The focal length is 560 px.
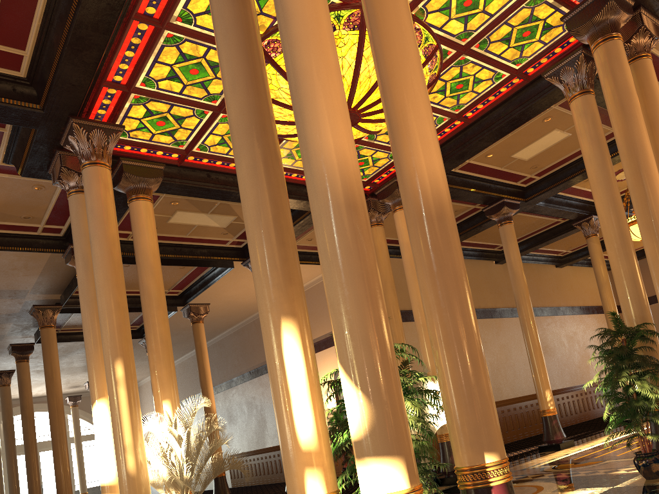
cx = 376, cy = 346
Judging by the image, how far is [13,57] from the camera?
6380 millimetres

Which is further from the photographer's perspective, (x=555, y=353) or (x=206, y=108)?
(x=555, y=353)

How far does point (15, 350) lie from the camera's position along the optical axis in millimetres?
16972

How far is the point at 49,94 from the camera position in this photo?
6.66m

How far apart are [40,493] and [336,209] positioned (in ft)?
56.7

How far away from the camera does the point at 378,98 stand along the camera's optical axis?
7.65m

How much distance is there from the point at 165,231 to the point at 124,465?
6.61m

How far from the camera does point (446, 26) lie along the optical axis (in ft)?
23.8

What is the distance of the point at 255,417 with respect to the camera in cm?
2149

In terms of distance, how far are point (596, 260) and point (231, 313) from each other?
12338 mm

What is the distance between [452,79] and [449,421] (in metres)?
6.55

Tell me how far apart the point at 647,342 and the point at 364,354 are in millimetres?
5651

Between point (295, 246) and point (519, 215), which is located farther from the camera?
point (519, 215)

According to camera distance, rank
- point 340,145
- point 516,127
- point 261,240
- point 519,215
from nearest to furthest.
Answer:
point 340,145 → point 261,240 → point 516,127 → point 519,215

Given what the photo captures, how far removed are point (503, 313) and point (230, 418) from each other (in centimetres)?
1180

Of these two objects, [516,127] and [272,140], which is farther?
[516,127]

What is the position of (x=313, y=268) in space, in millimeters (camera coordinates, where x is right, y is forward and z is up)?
(-1840, 16893, 2359)

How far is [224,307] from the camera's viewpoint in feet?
63.3

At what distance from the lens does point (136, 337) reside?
19450mm

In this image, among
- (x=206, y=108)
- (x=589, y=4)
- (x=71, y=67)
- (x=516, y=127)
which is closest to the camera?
(x=71, y=67)

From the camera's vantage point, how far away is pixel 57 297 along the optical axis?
1494 centimetres

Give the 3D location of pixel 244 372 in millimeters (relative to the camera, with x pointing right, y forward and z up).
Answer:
(-5067, 21979, -1001)

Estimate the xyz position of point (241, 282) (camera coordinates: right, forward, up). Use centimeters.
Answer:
(-399, 1680, 194)
